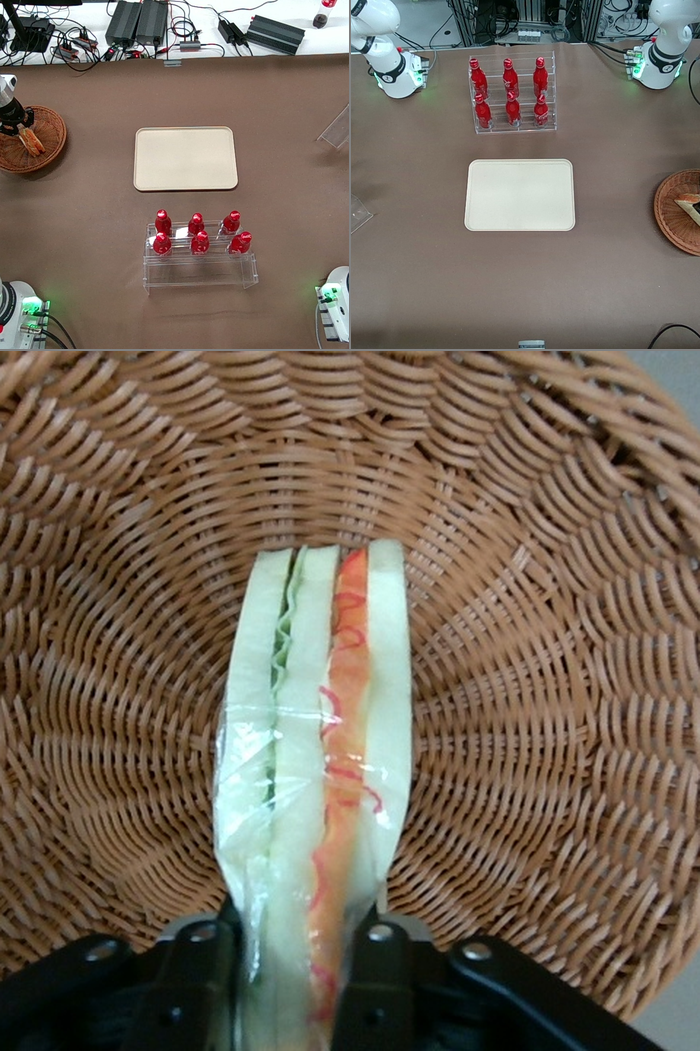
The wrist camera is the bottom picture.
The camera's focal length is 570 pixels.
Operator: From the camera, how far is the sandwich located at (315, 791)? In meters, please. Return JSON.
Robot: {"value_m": 0.14}
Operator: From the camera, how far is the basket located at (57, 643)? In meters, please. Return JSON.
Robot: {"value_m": 0.21}
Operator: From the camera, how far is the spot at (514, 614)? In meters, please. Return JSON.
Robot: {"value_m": 0.20}
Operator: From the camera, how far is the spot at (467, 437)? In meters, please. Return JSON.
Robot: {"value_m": 0.18}
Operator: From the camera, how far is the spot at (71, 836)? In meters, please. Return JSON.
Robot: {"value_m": 0.23}
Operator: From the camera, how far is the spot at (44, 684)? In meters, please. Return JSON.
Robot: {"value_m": 0.22}
